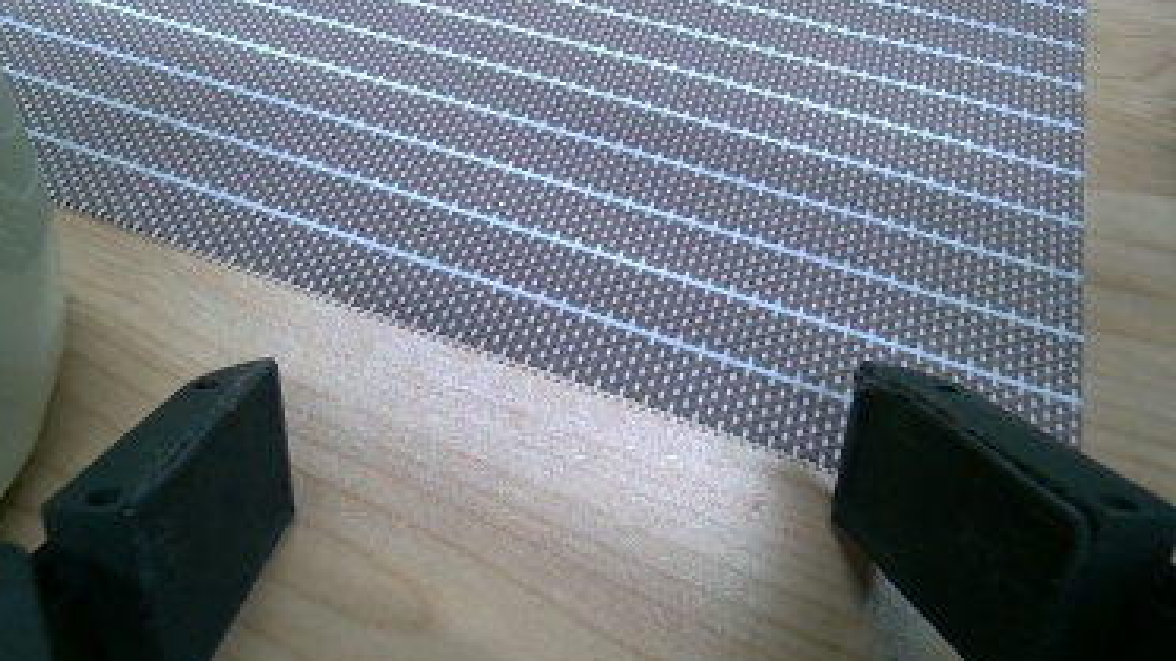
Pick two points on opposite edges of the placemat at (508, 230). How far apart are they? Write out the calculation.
Physical size ≈ 16.9 cm
Endpoints: (147, 230), (1079, 230)
Size in the image = 1079 - 147 = 932 px
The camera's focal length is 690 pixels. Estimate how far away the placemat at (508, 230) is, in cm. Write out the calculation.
Distance from the camera = focal length · physical size / size in the image = 690 · 16.9 / 932 = 12.5 cm
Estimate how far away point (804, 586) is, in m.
0.096
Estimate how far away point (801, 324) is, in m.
0.115
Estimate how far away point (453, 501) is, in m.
0.102
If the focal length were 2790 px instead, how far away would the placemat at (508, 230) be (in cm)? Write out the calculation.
Distance from the camera = focal length · physical size / size in the image = 2790 · 16.9 / 932 = 50.6 cm
